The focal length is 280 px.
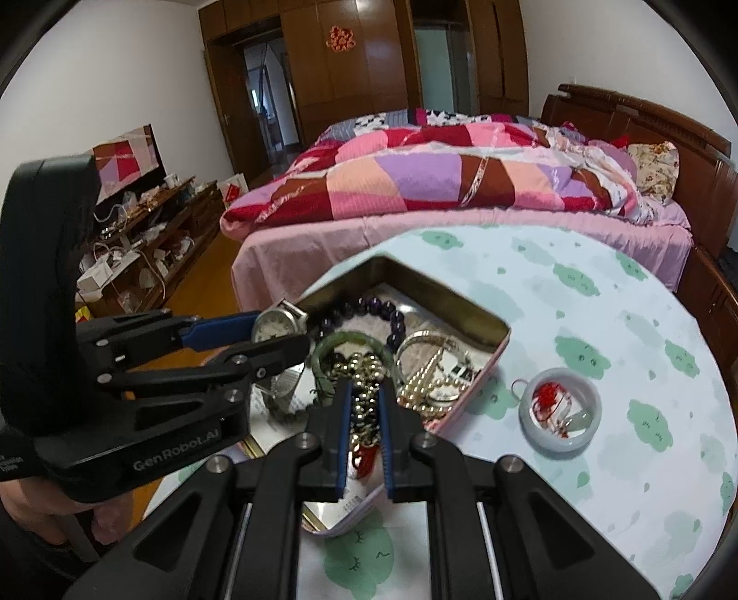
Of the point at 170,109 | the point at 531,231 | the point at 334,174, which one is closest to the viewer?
the point at 531,231

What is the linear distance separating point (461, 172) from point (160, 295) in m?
1.669

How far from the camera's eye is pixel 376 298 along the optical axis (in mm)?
273

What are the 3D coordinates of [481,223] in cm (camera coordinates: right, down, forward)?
(34.2, -25.7, 71.5)

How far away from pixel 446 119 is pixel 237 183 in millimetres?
2185

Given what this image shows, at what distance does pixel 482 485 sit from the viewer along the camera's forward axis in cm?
6.3

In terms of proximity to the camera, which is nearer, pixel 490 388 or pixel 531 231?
pixel 490 388

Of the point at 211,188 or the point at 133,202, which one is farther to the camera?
the point at 211,188

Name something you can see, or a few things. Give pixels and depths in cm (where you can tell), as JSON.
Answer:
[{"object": "purple bead bracelet", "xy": [365, 307]}, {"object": "gold bead necklace", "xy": [365, 374]}, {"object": "cloud-print tablecloth", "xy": [600, 296], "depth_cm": 24.9}, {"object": "green jade bangle", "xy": [352, 337]}, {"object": "cluttered low cabinet", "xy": [148, 245], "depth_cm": 128.1}, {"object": "silver wristwatch", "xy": [277, 323], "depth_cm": 16.6}]

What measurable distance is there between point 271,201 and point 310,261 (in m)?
0.236

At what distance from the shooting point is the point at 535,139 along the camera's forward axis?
3.015 feet

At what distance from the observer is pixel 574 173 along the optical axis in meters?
0.733

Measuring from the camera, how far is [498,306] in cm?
27.0

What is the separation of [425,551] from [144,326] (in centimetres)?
21.4

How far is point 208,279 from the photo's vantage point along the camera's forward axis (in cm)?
154.9

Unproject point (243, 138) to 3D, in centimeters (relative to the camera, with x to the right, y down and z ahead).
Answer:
(-147.6, -224.0, 285.2)

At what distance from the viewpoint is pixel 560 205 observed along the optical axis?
69.9 cm

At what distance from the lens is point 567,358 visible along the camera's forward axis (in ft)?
0.691
